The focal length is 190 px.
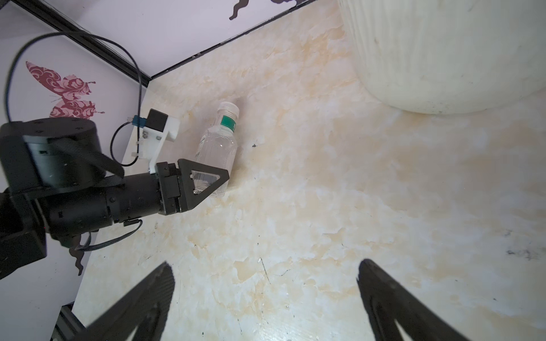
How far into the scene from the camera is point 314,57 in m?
0.346

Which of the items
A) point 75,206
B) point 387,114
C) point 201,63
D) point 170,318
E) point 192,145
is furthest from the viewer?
point 201,63

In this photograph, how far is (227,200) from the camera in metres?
0.352

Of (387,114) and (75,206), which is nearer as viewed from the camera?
(75,206)

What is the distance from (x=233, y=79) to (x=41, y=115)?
1.840 feet

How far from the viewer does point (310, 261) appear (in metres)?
0.249

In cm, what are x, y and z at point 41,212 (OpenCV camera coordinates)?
(-23.0, 5.0, 19.7)

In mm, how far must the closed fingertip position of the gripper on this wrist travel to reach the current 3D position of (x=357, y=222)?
181

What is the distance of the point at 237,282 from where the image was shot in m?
0.292

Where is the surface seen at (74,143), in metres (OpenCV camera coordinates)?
(-0.185, -0.017, 0.186)

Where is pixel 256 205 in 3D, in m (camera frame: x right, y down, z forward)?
(-0.014, 0.067, 0.316)

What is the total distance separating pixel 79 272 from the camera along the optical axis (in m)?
0.589

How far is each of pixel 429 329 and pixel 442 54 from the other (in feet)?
0.583

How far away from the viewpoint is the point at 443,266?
186 millimetres

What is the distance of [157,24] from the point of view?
548 mm

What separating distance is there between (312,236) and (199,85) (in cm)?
46.3

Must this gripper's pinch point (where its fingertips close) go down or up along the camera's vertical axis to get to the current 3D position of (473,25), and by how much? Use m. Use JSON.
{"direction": "up", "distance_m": 0.132}

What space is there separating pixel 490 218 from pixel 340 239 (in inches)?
5.39

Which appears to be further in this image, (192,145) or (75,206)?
(192,145)

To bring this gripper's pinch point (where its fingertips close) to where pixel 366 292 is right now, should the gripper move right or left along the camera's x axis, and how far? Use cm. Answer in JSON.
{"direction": "right", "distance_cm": 4.8}

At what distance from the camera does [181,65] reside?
64.4cm

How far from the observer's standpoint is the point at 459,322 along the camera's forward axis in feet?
0.560

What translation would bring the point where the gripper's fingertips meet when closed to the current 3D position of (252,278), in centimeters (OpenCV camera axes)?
(-1.7, 11.0, 18.8)

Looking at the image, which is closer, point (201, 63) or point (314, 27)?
point (314, 27)

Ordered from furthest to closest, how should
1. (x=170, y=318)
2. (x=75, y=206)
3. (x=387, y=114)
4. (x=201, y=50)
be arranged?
(x=201, y=50) → (x=170, y=318) → (x=387, y=114) → (x=75, y=206)

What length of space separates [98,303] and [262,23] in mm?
765

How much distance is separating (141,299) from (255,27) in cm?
56.5
